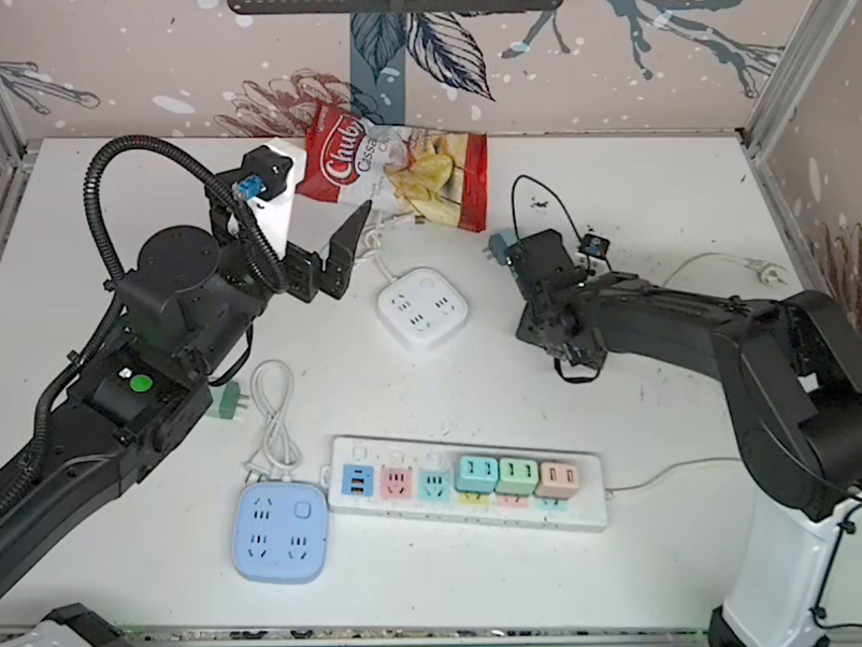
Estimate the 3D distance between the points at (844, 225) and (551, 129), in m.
0.43
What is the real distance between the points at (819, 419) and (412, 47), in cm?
77.5
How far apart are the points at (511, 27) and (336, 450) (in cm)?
64.5
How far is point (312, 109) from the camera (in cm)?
122.8
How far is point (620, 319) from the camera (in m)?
0.68
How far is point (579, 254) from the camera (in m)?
0.93
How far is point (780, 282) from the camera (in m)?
1.04
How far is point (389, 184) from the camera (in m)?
1.12
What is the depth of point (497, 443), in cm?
91.7
